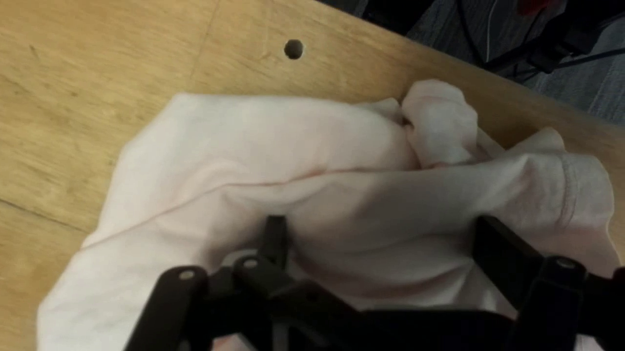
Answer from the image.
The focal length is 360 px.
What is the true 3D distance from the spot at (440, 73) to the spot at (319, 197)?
3.4 inches.
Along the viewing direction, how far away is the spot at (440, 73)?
6.8 inches.
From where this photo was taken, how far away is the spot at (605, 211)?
5.9 inches.
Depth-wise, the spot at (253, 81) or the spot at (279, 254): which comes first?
The spot at (279, 254).
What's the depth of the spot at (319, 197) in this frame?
6.1 inches.
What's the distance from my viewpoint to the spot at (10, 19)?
6.6 inches.
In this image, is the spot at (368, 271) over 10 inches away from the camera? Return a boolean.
False
